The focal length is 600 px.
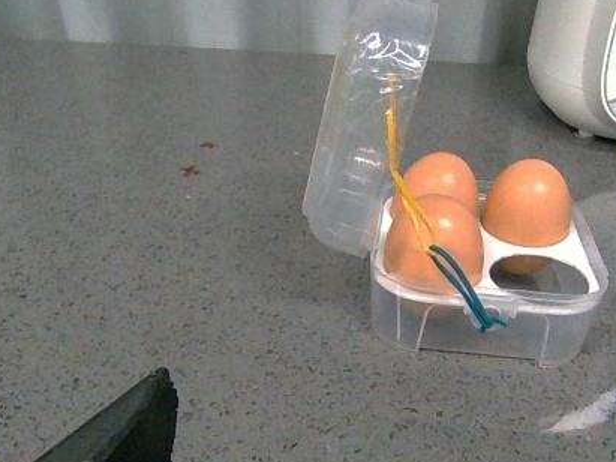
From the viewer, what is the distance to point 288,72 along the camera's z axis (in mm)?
650

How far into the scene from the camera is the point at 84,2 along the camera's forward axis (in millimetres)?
724

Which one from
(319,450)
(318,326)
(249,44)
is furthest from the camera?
(249,44)

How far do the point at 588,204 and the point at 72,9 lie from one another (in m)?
0.619

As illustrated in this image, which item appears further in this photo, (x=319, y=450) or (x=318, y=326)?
(x=318, y=326)

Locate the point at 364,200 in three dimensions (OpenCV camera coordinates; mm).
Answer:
(24, -12, 247)

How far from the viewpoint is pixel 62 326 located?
27.3 centimetres

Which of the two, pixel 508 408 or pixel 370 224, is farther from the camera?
pixel 370 224

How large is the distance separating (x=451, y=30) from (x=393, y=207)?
0.494 meters

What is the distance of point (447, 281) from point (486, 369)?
0.043 m

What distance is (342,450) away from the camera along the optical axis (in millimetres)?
209

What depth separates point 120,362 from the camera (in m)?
0.252

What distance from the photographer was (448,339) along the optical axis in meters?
0.248

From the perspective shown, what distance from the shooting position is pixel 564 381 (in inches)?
9.34

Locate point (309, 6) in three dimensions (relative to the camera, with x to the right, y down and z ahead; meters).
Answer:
(0.003, -0.253, 0.695)

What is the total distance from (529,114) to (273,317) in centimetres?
37.0

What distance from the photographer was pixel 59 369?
0.249 metres

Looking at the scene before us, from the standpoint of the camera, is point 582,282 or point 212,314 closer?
point 582,282

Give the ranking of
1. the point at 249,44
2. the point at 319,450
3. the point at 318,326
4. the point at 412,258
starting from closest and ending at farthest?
the point at 319,450, the point at 412,258, the point at 318,326, the point at 249,44

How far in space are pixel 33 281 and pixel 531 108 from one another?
0.445m

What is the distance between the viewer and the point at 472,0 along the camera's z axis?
67.0 centimetres

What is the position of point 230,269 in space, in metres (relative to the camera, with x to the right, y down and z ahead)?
(-0.039, 0.020, 0.312)
